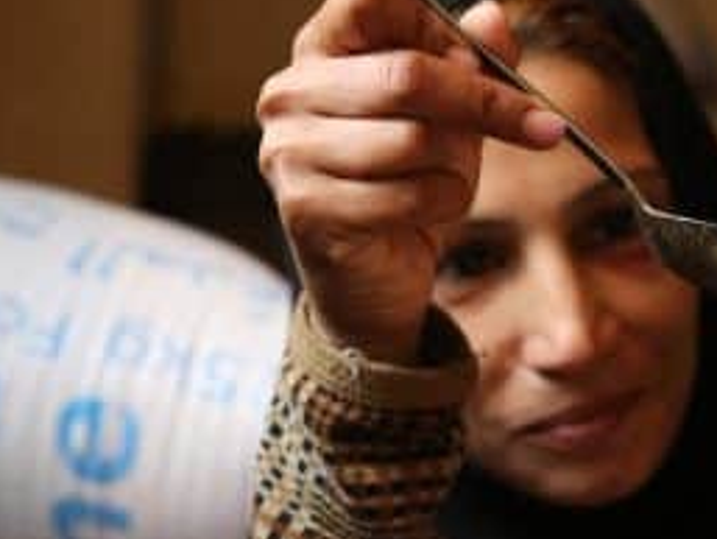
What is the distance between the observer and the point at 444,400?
74cm

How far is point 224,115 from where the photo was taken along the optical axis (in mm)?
2032

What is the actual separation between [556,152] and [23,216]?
0.43m

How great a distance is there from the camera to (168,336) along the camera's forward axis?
3.75ft

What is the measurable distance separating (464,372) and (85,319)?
0.45 metres

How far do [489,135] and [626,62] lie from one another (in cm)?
32

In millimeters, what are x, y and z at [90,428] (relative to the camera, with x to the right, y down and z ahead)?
(-157, 94, 1126)

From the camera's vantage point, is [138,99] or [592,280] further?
[138,99]

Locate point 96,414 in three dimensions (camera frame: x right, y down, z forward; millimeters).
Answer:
(-154, 86, 1127)

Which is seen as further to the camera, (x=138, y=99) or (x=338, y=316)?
(x=138, y=99)

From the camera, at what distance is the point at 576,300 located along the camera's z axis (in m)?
0.90

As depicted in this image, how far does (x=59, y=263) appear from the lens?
1.18m

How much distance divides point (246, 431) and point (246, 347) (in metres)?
0.05

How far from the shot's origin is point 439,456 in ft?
2.47

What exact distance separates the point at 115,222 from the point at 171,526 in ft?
0.71

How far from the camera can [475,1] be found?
1.02 meters

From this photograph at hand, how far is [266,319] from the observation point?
116 centimetres

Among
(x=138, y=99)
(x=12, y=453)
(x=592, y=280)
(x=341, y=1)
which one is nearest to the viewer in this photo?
(x=341, y=1)

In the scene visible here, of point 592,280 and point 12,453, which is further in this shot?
point 12,453

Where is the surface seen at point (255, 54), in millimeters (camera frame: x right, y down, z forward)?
(-108, -225, 2032)

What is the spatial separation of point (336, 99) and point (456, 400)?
0.13m

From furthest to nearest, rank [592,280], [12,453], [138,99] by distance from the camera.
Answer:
[138,99]
[12,453]
[592,280]

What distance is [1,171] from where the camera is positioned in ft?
6.36
